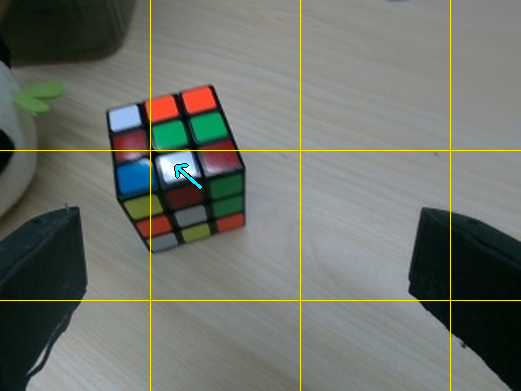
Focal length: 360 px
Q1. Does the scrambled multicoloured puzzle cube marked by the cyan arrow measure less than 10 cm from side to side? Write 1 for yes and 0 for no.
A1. 1

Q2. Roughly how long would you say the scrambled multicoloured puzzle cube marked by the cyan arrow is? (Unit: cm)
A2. 7.7 cm

